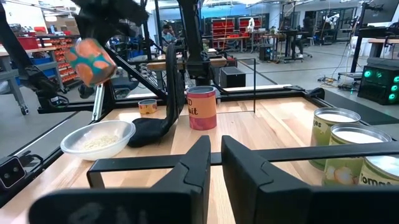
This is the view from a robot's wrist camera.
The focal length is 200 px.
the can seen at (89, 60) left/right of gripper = left
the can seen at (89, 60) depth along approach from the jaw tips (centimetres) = 28.5
